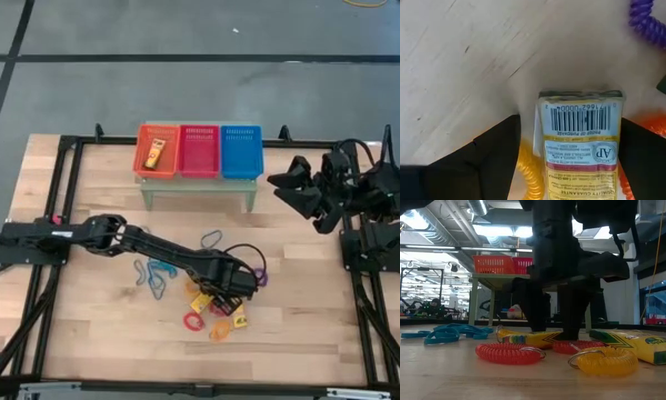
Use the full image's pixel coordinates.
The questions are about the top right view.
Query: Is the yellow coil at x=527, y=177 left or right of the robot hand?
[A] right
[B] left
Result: B
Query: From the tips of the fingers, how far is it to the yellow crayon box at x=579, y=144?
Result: 2.3 centimetres.
